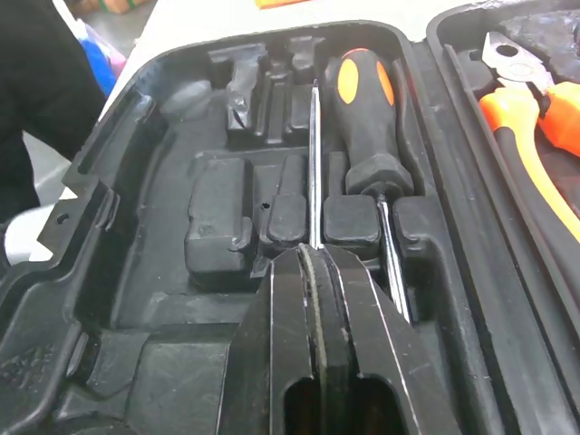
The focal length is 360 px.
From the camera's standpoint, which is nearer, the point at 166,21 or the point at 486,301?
the point at 486,301

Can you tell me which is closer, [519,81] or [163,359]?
[163,359]

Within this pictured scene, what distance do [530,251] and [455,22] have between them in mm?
134

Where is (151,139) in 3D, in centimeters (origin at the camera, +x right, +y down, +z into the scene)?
(-6.9, -3.9, 17.6)

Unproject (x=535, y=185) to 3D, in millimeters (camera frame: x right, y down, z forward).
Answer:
(77, -10, 111)

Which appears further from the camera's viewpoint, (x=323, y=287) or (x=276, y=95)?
(x=276, y=95)

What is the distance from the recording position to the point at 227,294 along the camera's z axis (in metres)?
0.126

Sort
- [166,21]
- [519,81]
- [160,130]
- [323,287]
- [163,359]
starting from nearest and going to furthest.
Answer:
1. [323,287]
2. [163,359]
3. [519,81]
4. [160,130]
5. [166,21]

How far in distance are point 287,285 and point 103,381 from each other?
72 mm

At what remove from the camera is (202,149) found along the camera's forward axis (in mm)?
176

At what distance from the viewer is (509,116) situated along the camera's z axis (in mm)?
131

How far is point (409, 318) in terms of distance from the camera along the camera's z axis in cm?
9.7

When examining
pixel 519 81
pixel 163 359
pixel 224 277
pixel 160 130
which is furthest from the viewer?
pixel 160 130

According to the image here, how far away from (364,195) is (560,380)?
0.234 feet

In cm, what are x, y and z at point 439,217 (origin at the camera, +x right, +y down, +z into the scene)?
(4.8, 0.0, 11.3)

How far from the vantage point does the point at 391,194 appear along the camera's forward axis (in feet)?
0.408

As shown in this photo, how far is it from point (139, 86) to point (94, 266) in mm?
103

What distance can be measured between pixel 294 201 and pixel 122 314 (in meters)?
0.073

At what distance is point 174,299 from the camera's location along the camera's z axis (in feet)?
0.422

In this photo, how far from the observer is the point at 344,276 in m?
0.078

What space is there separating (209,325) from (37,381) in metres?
0.050

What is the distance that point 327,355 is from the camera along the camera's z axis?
0.061 metres

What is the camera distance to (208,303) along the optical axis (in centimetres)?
12.7
